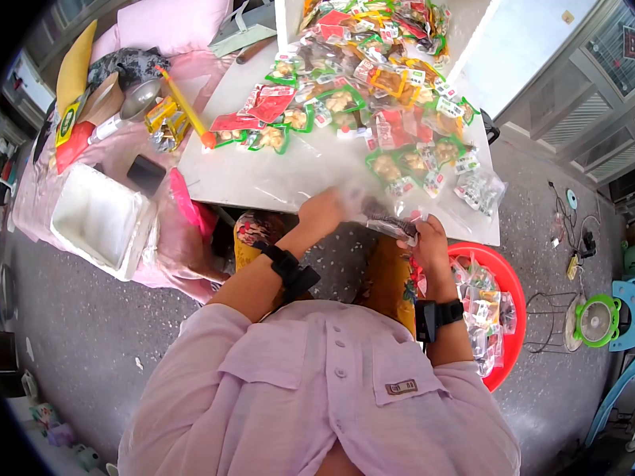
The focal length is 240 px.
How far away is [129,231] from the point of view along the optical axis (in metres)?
0.46

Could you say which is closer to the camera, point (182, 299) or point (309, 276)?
point (309, 276)

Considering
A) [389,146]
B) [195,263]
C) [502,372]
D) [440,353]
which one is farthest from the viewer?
[502,372]

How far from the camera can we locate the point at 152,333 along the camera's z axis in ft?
2.80

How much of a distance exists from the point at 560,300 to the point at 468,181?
4.424ft

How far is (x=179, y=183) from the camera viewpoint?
49.1 cm

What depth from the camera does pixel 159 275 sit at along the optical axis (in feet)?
1.67

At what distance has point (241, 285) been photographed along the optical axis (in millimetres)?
316

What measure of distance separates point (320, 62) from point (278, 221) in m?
0.43

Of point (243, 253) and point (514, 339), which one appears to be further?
point (514, 339)

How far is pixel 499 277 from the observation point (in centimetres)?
77.0

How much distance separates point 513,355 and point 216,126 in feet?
4.27

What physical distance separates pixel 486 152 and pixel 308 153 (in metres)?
0.48

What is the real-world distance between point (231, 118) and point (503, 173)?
139.4 cm

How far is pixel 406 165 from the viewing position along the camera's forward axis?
0.48 m

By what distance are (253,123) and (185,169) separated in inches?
7.61

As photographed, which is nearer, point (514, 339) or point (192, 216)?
point (192, 216)

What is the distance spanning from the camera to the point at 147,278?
517 mm

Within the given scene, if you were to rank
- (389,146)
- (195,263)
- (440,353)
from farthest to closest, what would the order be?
(195,263) → (389,146) → (440,353)

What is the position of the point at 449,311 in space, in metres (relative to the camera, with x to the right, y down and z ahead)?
(0.210, 0.120, 0.336)

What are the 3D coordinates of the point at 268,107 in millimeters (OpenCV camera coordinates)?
(-123, -311, 517)

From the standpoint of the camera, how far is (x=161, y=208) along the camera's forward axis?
1.725ft

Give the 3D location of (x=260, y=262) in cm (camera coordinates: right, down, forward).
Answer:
(-8.3, 3.5, 34.5)
